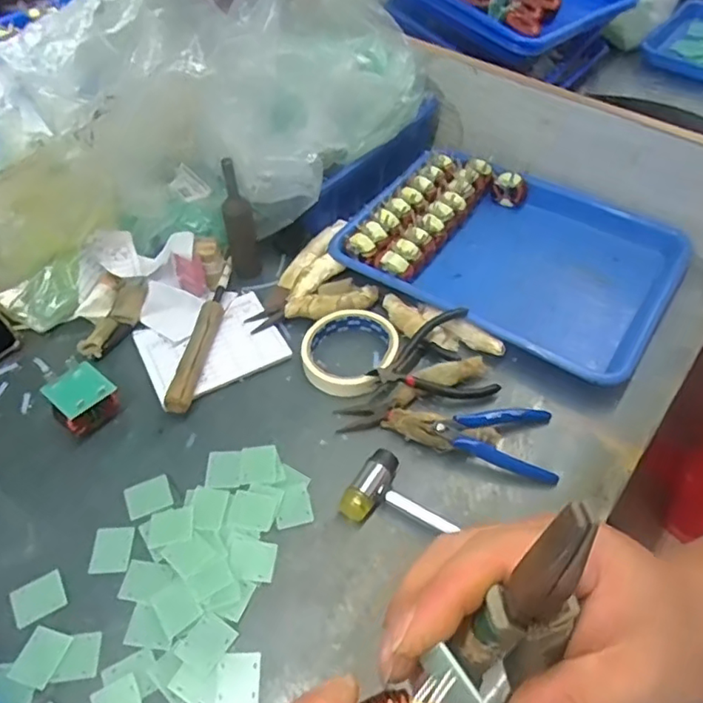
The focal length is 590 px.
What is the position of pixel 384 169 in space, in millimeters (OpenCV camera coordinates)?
(41, -226, 727)

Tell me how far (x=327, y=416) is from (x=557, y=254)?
33.8 centimetres

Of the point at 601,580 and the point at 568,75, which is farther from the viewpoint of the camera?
the point at 568,75

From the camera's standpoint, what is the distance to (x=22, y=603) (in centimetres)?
43.9

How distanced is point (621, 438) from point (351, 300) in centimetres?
28.2

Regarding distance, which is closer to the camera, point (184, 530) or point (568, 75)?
point (184, 530)

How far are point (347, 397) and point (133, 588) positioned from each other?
0.233m

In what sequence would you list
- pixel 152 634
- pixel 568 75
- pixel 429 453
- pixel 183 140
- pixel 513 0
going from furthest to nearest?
pixel 568 75, pixel 513 0, pixel 183 140, pixel 429 453, pixel 152 634

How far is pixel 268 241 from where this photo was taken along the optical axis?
0.659 meters

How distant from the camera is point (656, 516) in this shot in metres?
1.169

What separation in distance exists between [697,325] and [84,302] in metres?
0.609

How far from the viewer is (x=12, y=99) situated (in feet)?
2.114

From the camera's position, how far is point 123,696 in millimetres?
397

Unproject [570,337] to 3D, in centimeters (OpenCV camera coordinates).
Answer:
(22.1, -1.5, 59.1)

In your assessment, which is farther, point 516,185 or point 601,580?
point 516,185

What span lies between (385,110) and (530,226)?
22.1 cm

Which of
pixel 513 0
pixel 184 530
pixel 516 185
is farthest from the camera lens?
pixel 513 0

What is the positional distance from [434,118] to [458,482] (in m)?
0.490

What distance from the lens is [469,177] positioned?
0.701 meters

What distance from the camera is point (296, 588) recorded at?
17.33 inches

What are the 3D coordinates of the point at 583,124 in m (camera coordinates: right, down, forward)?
(0.255, -0.249, 0.645)

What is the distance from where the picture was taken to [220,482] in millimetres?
494

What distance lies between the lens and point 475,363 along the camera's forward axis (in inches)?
21.45
